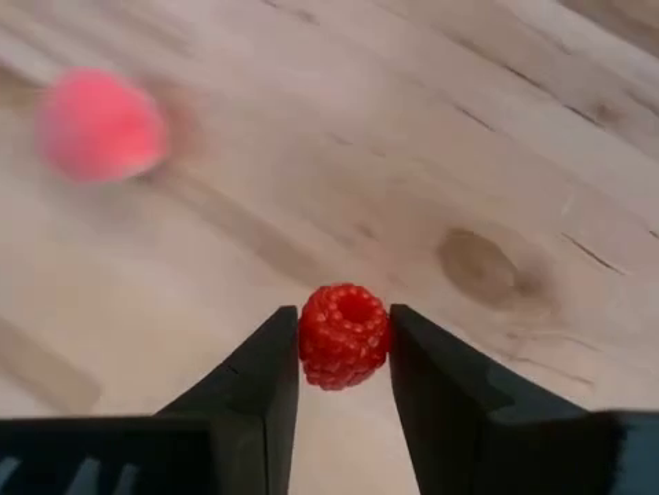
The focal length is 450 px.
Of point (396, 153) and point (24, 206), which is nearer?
point (396, 153)

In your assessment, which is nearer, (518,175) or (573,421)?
(573,421)

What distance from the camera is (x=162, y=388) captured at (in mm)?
165

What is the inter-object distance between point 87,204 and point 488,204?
129 mm

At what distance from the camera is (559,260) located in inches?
4.97

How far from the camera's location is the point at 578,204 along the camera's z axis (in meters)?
0.121

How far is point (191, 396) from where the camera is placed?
0.063 meters

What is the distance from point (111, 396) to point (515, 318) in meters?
0.151

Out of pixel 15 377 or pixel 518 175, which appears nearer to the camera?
pixel 518 175

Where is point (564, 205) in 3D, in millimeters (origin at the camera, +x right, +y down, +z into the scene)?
(63, -11, 122)

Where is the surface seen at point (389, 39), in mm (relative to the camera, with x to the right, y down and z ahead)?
(15, -54, 117)

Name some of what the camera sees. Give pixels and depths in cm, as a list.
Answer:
- pink ball (100, 124): 11.4 cm
- red raspberry (342, 334): 9.6 cm

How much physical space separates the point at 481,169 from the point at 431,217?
0.018 metres

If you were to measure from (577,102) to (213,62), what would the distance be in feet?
0.320

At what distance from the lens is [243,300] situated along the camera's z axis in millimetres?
148

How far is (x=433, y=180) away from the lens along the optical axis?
0.412 ft

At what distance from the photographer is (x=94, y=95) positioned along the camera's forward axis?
113mm

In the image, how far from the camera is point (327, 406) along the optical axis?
154 mm
